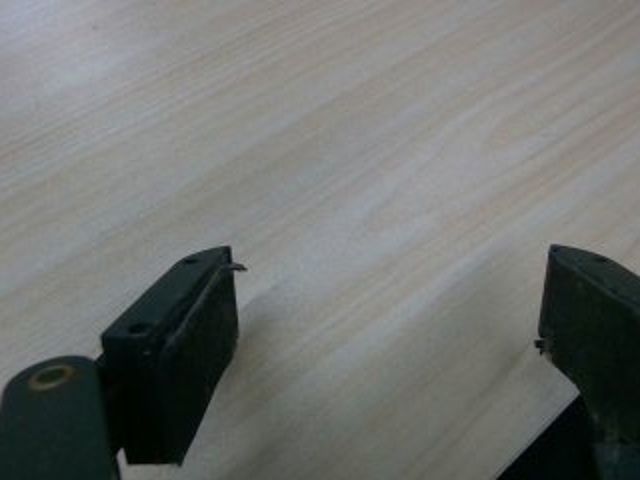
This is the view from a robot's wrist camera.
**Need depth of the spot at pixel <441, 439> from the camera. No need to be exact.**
approx. 10 centimeters

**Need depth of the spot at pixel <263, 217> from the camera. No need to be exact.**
approx. 12 centimeters

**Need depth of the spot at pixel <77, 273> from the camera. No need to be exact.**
approx. 12 centimeters

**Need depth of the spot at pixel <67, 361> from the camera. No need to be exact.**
approx. 7 centimeters

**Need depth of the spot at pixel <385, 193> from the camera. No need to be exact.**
approx. 13 centimeters

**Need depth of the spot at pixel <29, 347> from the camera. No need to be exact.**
approx. 11 centimeters

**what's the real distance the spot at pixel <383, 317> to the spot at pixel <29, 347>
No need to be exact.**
approx. 9 centimeters

